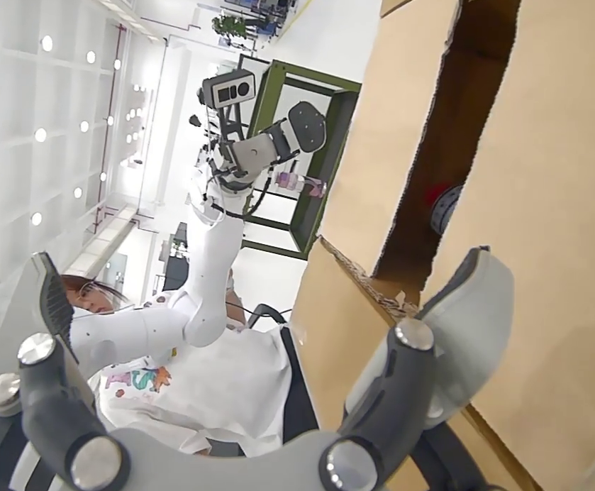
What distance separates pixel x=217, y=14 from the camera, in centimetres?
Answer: 566.8
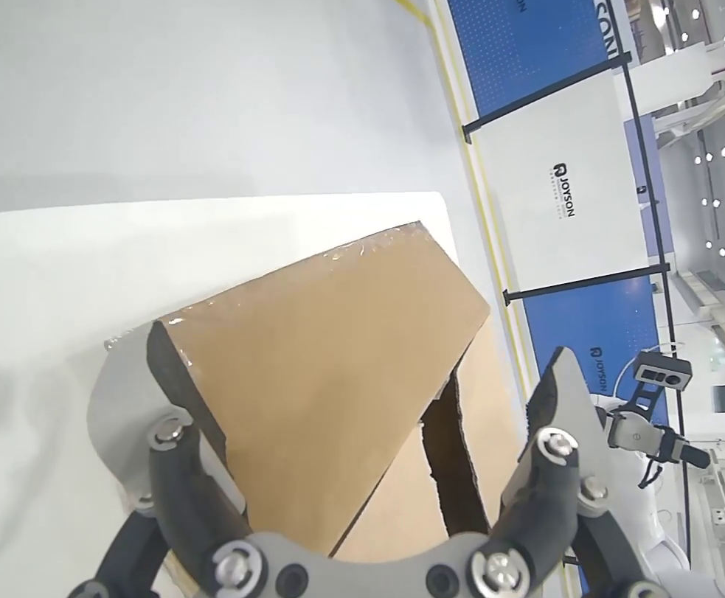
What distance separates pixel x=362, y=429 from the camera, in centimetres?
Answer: 17.9
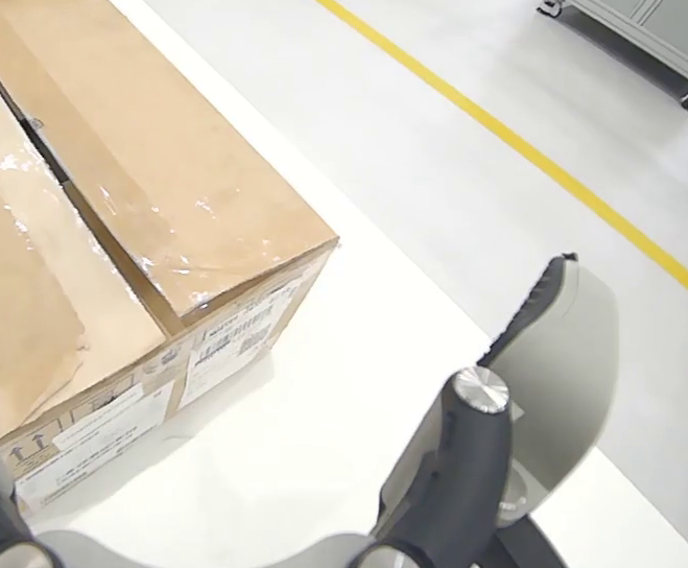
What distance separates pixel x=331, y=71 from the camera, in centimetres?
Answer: 184.4
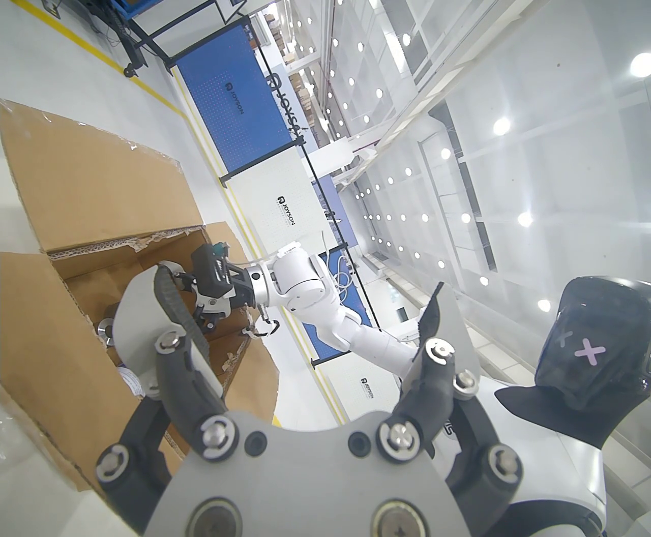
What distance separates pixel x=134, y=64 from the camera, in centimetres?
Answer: 183.0
